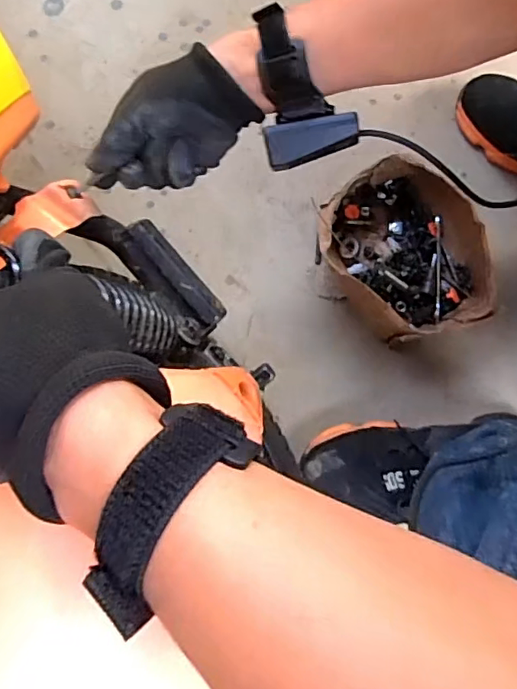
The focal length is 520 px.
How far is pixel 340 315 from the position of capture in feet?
2.147

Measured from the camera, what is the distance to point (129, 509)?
0.571 feet

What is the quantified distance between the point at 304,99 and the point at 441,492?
29.7 cm

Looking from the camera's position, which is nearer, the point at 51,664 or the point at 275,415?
the point at 51,664

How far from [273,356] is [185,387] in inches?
12.06

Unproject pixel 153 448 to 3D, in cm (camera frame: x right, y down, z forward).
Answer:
(-3.3, 3.0, 18.1)

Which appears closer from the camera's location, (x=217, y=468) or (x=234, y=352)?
(x=217, y=468)

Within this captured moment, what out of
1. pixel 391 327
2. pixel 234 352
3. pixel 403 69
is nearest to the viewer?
pixel 403 69

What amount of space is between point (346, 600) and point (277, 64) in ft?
0.991

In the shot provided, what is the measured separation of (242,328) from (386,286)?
18.6 cm

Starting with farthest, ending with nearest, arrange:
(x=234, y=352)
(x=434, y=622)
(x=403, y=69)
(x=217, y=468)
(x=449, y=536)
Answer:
(x=234, y=352) > (x=449, y=536) > (x=403, y=69) > (x=217, y=468) > (x=434, y=622)

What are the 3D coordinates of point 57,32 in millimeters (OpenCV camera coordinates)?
(-296, -456, 685)

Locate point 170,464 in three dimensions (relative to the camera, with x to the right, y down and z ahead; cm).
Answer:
(-2.7, 3.4, 17.8)

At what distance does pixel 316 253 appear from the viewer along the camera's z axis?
661mm

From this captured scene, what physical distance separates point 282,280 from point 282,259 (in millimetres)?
28

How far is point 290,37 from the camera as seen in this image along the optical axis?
0.311 m

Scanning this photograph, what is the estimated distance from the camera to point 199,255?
2.198ft

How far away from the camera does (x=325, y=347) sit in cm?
65.6

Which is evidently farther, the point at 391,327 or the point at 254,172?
the point at 254,172

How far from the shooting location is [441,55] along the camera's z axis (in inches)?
11.75

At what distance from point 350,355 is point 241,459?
480 mm

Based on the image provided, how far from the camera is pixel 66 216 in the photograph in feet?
1.251

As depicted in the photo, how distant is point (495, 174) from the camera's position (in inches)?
25.30
